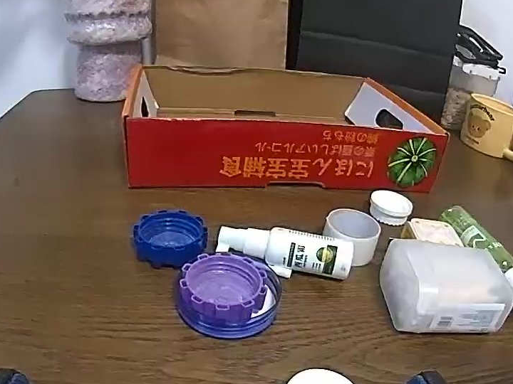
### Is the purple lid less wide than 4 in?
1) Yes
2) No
1) Yes

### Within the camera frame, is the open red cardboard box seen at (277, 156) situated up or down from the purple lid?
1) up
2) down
1) up

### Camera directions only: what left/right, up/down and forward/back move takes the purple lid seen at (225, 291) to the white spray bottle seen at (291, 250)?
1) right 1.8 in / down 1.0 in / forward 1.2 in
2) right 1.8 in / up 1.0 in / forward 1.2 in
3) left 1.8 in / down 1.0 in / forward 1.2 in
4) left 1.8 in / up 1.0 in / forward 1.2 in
2) right 1.8 in / up 1.0 in / forward 1.2 in

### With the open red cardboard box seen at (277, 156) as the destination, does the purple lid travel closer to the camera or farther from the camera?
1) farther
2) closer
1) farther

